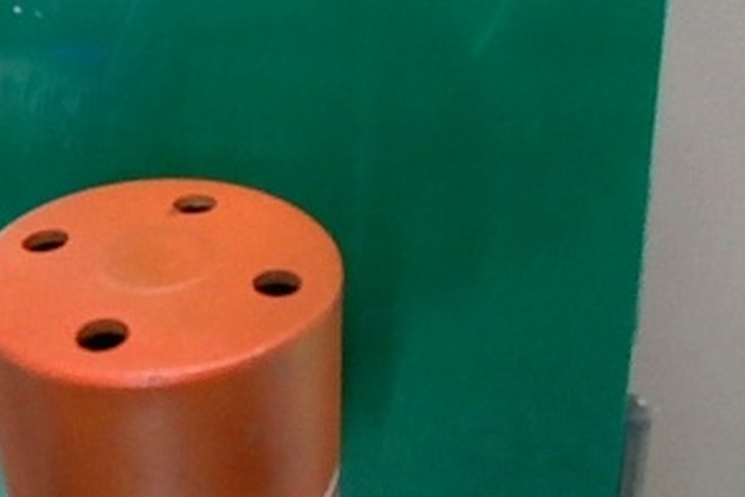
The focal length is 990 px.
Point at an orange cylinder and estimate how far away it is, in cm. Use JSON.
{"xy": [168, 485], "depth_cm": 10.5}
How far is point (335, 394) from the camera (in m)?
0.120
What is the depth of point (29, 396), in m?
0.104
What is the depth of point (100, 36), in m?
0.162
